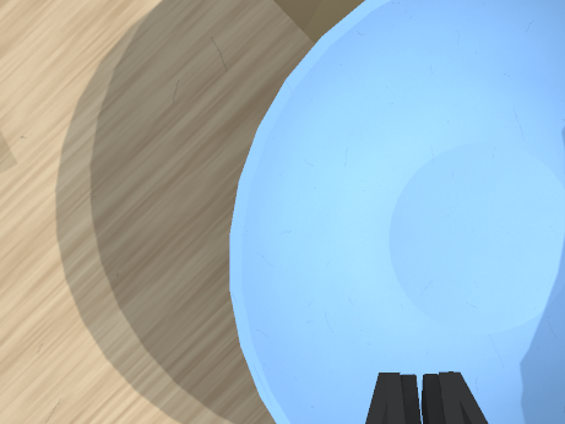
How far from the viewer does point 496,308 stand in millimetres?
233

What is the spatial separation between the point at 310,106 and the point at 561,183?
0.306 feet

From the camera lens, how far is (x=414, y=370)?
22.8 cm

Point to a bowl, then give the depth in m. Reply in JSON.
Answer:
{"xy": [533, 224], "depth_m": 0.231}

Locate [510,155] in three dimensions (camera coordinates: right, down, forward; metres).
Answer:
(0.074, -0.019, 0.229)

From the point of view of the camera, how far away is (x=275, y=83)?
23.2 centimetres

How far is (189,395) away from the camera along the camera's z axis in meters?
0.239

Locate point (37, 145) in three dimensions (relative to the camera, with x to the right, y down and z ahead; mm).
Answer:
(-76, -21, 234)

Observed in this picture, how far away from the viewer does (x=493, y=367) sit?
9.13 inches

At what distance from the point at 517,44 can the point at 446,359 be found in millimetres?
102

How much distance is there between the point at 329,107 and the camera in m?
0.202

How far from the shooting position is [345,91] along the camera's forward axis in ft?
0.665

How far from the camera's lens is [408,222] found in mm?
231
